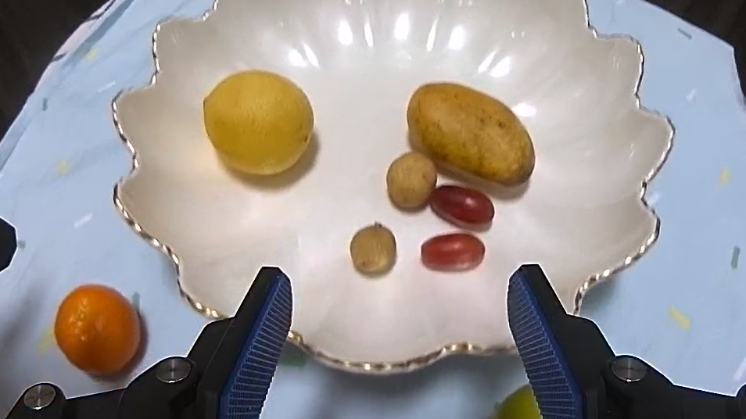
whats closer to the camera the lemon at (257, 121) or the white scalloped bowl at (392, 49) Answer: The lemon.
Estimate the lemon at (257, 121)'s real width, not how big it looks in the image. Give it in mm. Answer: I'd say 58mm.
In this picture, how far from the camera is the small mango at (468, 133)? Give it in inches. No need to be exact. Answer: It's 10in away.
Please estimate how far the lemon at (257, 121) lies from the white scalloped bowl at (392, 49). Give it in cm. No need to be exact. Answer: 13cm
